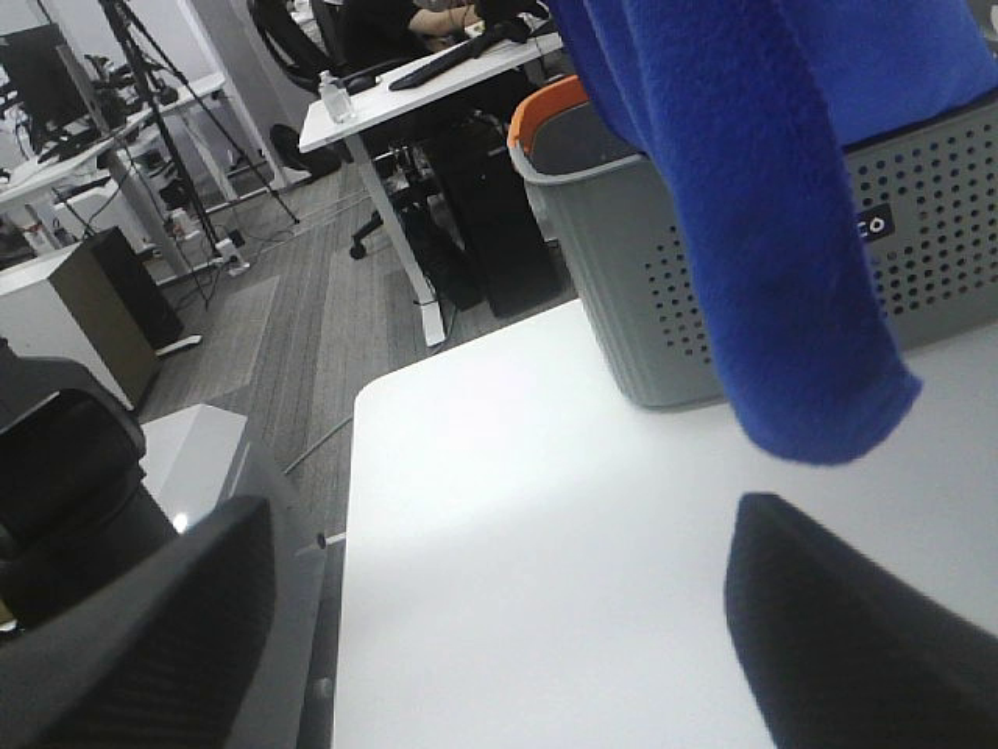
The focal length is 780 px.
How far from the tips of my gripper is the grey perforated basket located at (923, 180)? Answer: The gap between the jaw tips and the grey perforated basket located at (923, 180) is about 42.2 cm.
